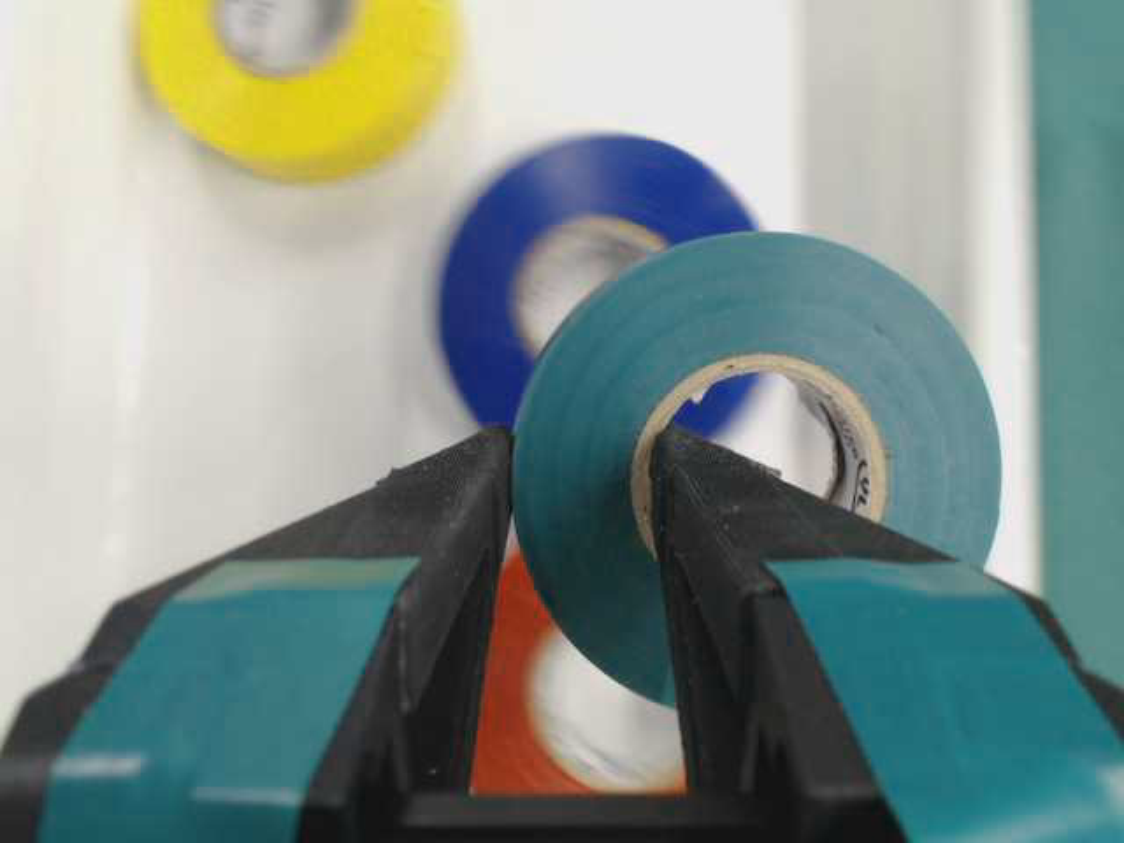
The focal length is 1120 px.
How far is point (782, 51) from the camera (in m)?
0.254
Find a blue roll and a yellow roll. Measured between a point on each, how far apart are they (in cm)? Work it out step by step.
Blue roll: at (641, 183), depth ≈ 23.7 cm
Yellow roll: at (313, 113), depth ≈ 24.9 cm
Offset in the image plane ≈ 7.5 cm
Depth offset = 24.9 - 23.7 = 1.2 cm
Total distance = √(offset in the image plane² + depth offset²) = √(7.5² + 1.2²) = 7.6 cm
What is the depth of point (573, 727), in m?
0.236
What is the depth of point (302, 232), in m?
0.265
